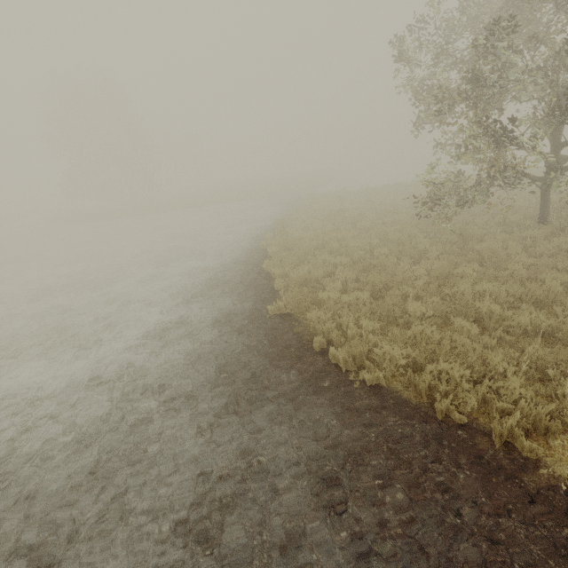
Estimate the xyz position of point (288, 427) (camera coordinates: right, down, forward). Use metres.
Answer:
(0.08, 2.24, 4.43)

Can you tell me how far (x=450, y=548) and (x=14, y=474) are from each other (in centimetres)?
606

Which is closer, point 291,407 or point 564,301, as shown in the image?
point 291,407

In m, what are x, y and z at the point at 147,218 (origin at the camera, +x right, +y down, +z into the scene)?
(-14.22, -6.81, 29.64)

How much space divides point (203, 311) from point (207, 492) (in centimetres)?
532

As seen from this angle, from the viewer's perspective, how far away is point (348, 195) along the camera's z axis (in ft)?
67.9

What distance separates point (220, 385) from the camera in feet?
18.0

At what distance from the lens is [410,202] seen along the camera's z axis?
16.5 meters

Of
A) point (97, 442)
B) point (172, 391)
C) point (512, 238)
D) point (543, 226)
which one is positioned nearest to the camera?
point (97, 442)

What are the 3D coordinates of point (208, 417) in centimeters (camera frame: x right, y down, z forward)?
(-129, 228, 484)

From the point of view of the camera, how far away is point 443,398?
4.41 metres

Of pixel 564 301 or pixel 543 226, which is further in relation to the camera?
pixel 543 226

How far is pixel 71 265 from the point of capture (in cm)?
1642

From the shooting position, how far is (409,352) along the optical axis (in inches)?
187

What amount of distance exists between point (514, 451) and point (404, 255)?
659 cm

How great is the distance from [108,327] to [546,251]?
12.9m

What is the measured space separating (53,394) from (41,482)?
229 centimetres

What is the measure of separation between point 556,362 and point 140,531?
642 cm

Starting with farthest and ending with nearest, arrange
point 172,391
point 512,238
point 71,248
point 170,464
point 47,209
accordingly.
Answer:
point 47,209
point 71,248
point 512,238
point 172,391
point 170,464

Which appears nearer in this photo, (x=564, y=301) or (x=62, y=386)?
(x=564, y=301)

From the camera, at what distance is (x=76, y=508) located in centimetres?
379

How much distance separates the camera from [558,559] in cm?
269
